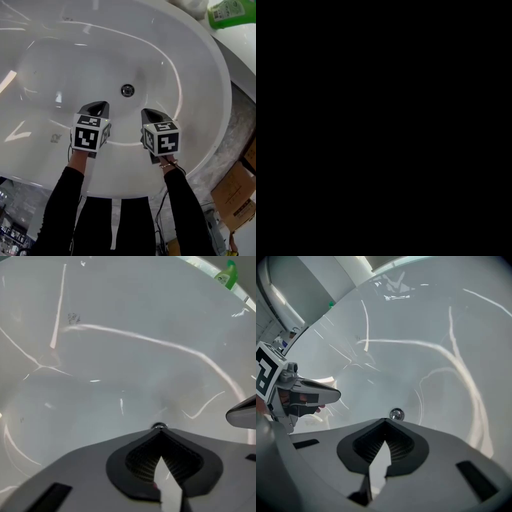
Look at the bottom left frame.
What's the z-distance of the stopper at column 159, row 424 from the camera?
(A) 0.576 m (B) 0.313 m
(B) 0.313 m
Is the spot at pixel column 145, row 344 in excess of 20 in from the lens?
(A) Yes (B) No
(B) No
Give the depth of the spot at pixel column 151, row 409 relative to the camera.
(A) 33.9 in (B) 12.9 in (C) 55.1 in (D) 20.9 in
(B) 12.9 in
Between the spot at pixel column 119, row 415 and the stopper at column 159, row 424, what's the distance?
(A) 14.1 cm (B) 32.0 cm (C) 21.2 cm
(A) 14.1 cm
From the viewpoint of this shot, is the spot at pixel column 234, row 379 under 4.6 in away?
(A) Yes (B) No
(B) No
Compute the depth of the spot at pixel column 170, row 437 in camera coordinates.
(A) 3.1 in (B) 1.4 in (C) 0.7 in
(A) 3.1 in
